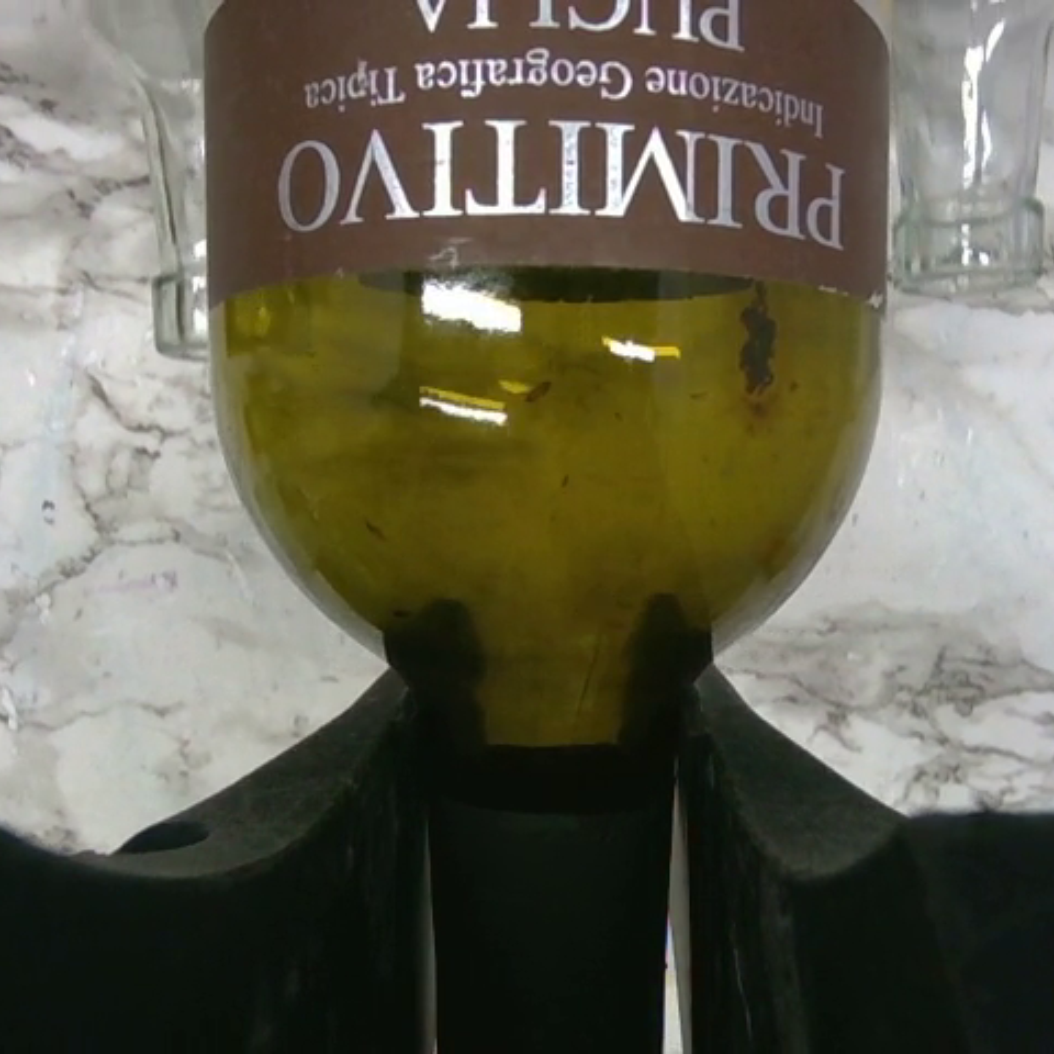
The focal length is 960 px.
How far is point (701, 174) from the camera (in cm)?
7.8
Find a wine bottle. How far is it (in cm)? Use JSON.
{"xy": [545, 192], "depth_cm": 7.5}
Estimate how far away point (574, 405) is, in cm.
8.0
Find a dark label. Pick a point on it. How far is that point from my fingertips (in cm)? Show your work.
Where the fingertips would meet: at (566, 654), depth ≈ 14.9 cm
Dark label: at (449, 132), depth ≈ 7.4 cm
Forward = object depth − fingertip depth = 7.4 − 14.9 = -7.5 cm
Right of the fingertips ≈ -0.7 cm
Down from the fingertips ≈ -5.0 cm
Distance = √(forward² + right² + down²) = √((-7.5)² + (-0.7)² + (-5.0)²) = 9.0 cm
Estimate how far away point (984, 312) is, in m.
0.27
